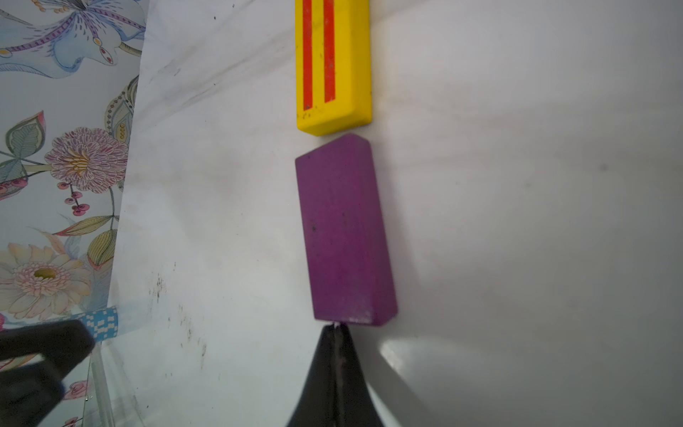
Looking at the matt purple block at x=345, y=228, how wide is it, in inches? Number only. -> 1.1
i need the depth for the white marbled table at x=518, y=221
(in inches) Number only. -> 2.5
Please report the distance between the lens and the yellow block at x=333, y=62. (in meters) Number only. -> 0.085
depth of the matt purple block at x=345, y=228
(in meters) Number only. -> 0.078
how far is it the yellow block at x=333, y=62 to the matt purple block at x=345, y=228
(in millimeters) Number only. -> 55
